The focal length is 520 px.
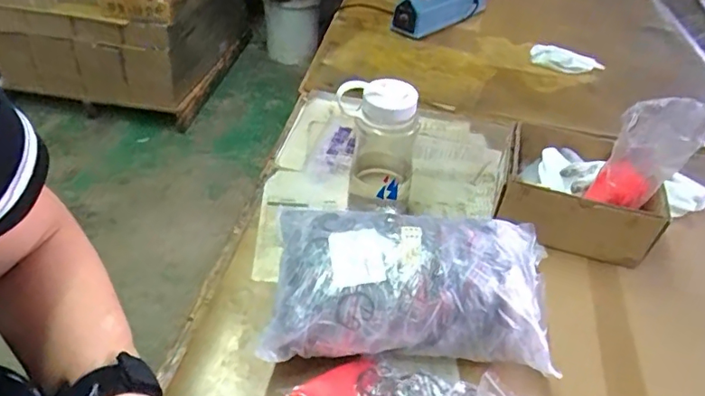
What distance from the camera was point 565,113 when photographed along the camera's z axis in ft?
3.302

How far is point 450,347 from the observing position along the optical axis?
21.08 inches

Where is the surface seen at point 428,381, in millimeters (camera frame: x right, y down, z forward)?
(76, 182, 514)

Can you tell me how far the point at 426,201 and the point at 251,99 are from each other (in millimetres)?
1810

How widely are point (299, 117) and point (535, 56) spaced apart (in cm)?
60.1

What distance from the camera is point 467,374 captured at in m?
0.547

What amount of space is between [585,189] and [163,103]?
182.8 centimetres

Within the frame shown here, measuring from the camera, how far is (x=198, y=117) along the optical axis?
2256 millimetres

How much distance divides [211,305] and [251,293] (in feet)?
0.153

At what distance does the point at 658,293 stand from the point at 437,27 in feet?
2.472

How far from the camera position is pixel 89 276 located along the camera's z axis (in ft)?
1.187

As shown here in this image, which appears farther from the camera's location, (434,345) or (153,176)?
(153,176)

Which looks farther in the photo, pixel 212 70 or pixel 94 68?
pixel 212 70

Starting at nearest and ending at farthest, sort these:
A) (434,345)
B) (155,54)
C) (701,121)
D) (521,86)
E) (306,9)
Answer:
(434,345) < (701,121) < (521,86) < (155,54) < (306,9)

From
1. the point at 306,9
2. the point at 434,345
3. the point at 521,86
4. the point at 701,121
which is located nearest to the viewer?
the point at 434,345

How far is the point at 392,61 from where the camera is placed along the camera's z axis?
1129 mm

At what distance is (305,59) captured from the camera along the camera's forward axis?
2462 millimetres

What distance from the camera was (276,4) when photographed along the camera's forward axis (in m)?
2.494

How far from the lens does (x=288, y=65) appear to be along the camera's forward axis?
2.528 m

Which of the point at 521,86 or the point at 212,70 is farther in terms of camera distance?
the point at 212,70

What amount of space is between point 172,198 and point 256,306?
157.6 cm

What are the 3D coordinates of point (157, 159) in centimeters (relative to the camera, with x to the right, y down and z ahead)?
(-79.0, -15.6, 210.6)

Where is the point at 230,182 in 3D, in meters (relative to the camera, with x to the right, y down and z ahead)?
(-0.484, -0.063, 2.053)
